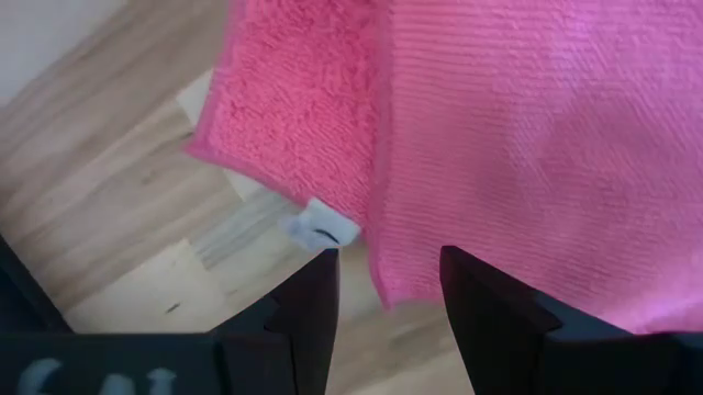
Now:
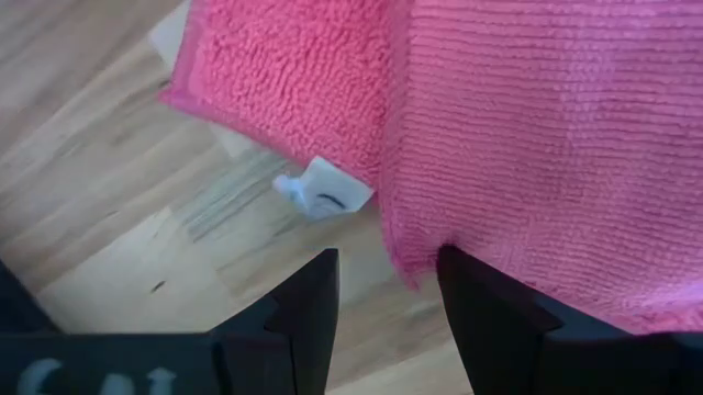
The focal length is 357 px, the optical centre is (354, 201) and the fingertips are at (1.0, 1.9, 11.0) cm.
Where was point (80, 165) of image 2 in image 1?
[113, 200]
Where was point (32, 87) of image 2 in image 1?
[80, 135]
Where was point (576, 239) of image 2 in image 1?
[536, 268]
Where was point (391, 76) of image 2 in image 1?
[377, 133]
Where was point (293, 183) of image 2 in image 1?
[294, 220]
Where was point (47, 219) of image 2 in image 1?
[82, 246]
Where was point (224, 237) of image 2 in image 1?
[233, 266]
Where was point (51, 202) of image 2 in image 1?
[85, 231]
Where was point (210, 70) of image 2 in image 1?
[227, 126]
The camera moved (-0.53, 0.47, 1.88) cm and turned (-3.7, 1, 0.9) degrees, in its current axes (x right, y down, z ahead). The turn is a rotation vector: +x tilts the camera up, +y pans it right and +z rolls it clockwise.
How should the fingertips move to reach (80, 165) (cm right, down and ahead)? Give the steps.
In image 1: (113, 200)
Lens distortion: small
Without the rotation = (113, 200) rotated by (3.7, -1, -0.9) degrees = (103, 181)
Disparity in x = 103 − 80 = 23 px
Pixels from centre = 103 − 354 = -251 px
Depth = (focal length × move right − pixels from centre × move ahead) ÷ disparity = (357 × (-0.53) − (-251) × 1.88) ÷ 23 = (-189.21 − (-471.88)) ÷ 23 = 282.67 ÷ 23 = 12.3 cm
Right of the camera ≈ -9.6 cm
Down from the camera ≈ -1.3 cm
From the fingertips = (right, down, depth) − fingertips = (-9.6, -1.3, 12.3) − (1.0, 1.9, 11.0) = (-10.6, -3.2, 1.3) cm
Between the fingers? no
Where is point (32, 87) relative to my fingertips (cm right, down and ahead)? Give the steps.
In image 1: (80, 135)
Lens distortion: small
Without the rotation = (80, 135) rotated by (3.7, -1, -0.9) degrees = (65, 114)
Disparity in x = 65 − 32 = 33 px
Pixels from centre = 65 − 354 = -289 px
Depth = (focal length × move right − pixels from centre × move ahead) ÷ disparity = (357 × (-0.53) − (-289) × 1.88) ÷ 33 = (-189.21 − (-543.32)) ÷ 33 = 354.11 ÷ 33 = 10.7 cm
Right of the camera ≈ -9.8 cm
Down from the camera ≈ -3.5 cm
From the fingertips = (right, down, depth) − fingertips = (-9.8, -3.5, 10.7) − (1.0, 1.9, 11.0) = (-10.8, -5.4, -0.3) cm
Between the fingers? no
